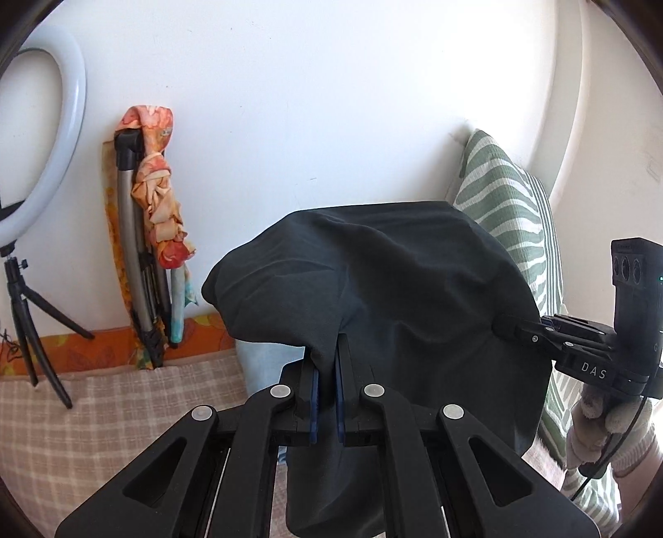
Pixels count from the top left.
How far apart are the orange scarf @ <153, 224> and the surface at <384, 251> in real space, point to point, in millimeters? Straight line: 222 millimeters.
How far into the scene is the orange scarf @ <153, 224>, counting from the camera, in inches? Approximately 8.3 inches.
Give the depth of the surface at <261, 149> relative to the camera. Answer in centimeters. Maybe 28.7 centimeters.
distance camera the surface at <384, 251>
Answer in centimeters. 17.9 centimeters, roughly.
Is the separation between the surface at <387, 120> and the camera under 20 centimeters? no
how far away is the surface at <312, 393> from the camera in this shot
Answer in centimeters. The camera is 7.9 centimeters from the surface at <312, 393>.
